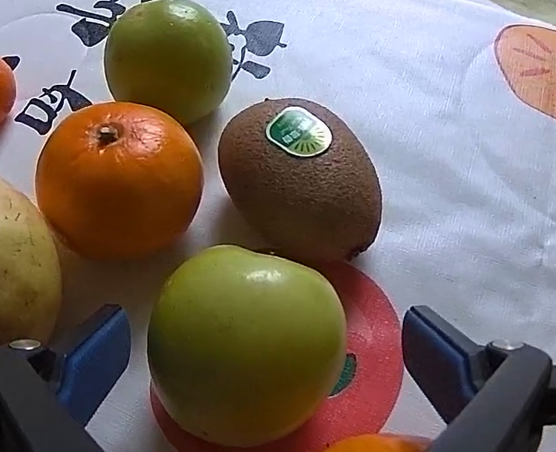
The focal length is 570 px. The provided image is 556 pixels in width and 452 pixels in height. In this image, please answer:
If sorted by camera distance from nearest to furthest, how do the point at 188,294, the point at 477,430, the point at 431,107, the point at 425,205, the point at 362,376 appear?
the point at 477,430
the point at 188,294
the point at 362,376
the point at 425,205
the point at 431,107

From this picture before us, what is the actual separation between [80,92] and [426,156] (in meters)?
0.157

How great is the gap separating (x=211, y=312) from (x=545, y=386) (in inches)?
2.77

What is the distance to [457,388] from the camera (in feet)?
0.336

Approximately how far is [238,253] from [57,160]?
81mm

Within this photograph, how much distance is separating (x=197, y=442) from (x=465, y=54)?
0.216 metres

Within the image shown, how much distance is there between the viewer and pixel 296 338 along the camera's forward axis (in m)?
0.125

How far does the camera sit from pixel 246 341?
12.3 centimetres

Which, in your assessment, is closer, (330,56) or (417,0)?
(330,56)

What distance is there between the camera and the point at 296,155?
0.184 metres

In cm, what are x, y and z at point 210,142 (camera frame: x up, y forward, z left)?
(3.4, 23.4, 2.7)

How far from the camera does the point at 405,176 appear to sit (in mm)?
225

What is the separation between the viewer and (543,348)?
7.24 inches

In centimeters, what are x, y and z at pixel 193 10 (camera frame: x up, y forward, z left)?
(8.5, 21.8, 3.3)

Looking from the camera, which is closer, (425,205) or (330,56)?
(425,205)

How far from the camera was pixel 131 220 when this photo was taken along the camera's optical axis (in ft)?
0.591

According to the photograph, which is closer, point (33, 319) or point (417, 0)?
point (33, 319)

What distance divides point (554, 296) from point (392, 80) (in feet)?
0.399

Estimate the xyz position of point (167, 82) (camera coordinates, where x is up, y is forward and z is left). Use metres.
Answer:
(0.055, 0.215, 0.042)

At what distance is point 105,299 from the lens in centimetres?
19.3

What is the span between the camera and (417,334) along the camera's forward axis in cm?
12.3

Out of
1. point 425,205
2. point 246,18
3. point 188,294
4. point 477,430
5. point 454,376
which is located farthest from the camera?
point 246,18

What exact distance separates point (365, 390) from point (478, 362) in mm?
83
